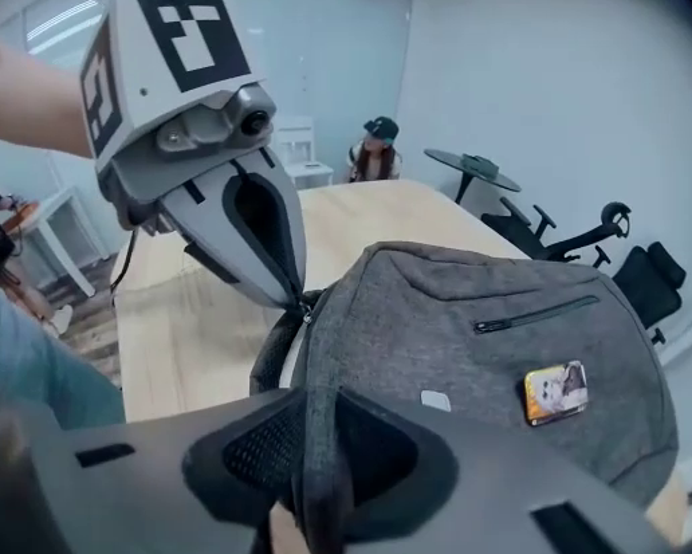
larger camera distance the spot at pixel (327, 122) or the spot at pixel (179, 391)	spot at pixel (327, 122)
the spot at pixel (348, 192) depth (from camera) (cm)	45.7
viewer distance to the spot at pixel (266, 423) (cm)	6.3
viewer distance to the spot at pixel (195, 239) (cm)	8.6
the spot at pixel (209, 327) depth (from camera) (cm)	17.3
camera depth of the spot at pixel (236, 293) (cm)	21.0
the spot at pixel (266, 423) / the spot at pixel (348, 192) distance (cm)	47.0
